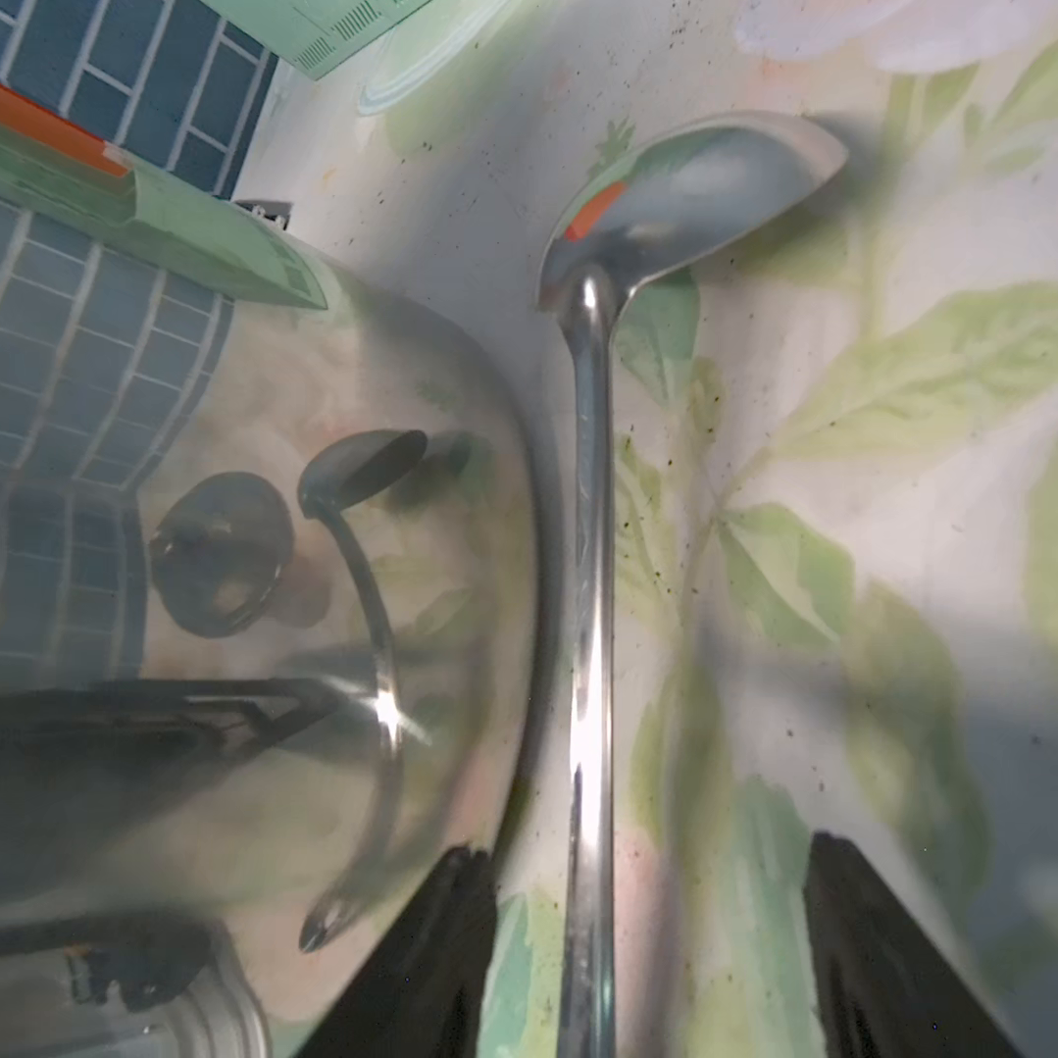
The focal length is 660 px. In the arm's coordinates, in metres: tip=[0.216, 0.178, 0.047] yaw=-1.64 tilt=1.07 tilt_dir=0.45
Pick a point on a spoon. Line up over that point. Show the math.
Spoon: at (715, 177)
Spot straight below the gripper: (772, 854)
Error right in the picture ≈ 0.021 m (measured parallel to the ground, though from here the point appears left of the landing spot)
Error up in the picture ≈ 0.109 m
Picture right, in the arm's axes = (cos(yaw), sin(yaw)) = (cos(-1.64), sin(-1.64)) = (-0.069, -0.998)
Picture up, in the arm's axes = (-sin(yaw), cos(yaw)) = (0.998, -0.069)
Move = error right × picture right + error up × picture up = 0.021 × (-0.069, -0.998) + 0.109 × (0.998, -0.069) = (0.107, -0.028) m
Goal = tip + move = (0.216, 0.178) + (0.107, -0.028) = (0.323, 0.150) m
Distance to move = √(0.107² + (-0.028)²) = 0.111 m
Lined up to begin with (within 0.02 m)? 0.111 ≥ 0.02, so no
